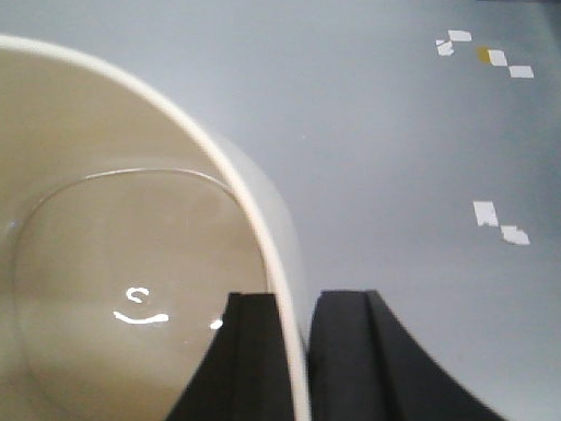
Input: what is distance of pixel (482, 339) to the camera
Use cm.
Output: 110.1
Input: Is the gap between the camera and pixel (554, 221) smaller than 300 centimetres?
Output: Yes
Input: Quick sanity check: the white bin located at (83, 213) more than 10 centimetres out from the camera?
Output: Yes
